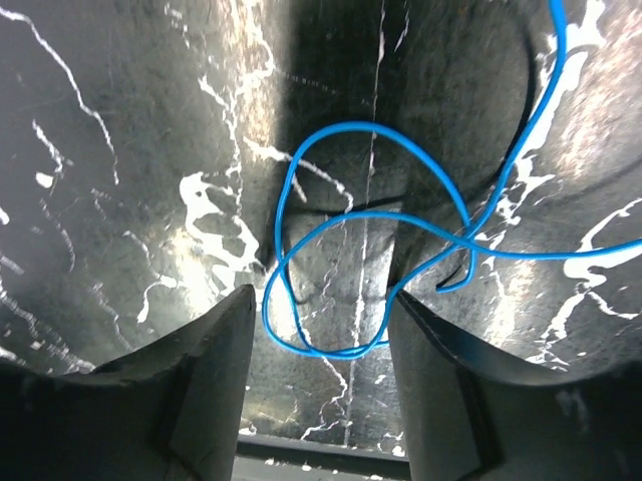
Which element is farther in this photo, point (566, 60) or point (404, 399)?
point (404, 399)

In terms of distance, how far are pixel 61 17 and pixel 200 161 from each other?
0.05 metres

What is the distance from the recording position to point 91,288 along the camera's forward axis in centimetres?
17.6

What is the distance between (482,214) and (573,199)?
0.03 metres

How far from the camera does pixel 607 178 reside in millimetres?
107

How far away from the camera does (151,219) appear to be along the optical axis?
142 millimetres

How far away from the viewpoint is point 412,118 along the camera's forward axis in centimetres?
10.4

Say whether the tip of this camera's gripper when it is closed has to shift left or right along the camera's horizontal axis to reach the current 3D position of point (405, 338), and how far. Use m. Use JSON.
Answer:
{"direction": "right", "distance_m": 0.026}

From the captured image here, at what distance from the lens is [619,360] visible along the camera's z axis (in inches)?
6.21

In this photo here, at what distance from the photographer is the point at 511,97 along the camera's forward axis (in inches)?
3.82

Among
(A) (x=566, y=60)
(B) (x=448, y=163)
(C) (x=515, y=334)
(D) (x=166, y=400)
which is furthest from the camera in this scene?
(C) (x=515, y=334)

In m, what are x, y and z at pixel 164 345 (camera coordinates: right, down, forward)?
(-0.037, 0.023, 0.090)

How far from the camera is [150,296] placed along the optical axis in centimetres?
17.3

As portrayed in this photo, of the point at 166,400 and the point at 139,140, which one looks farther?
the point at 139,140

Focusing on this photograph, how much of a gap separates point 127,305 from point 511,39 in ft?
0.58

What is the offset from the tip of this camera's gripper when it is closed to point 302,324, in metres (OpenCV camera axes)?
(-0.008, 0.015, 0.022)

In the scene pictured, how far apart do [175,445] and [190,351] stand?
2.1 cm

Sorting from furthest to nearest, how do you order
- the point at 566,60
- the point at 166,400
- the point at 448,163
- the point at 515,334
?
the point at 515,334, the point at 448,163, the point at 566,60, the point at 166,400

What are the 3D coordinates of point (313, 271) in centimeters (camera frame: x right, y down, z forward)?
(-0.4, 1.0, 14.8)

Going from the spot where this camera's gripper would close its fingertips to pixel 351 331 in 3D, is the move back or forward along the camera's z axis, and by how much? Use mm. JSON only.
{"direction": "forward", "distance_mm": 20}

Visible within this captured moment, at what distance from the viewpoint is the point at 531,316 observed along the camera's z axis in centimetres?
14.8

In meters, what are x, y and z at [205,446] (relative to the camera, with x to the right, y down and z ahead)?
(-0.027, 0.045, 0.087)

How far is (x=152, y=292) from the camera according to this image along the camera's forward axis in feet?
0.56

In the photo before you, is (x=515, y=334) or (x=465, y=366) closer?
(x=465, y=366)

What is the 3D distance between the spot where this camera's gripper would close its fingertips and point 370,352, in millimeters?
47

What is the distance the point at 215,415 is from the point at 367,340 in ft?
0.29

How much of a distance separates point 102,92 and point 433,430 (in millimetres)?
125
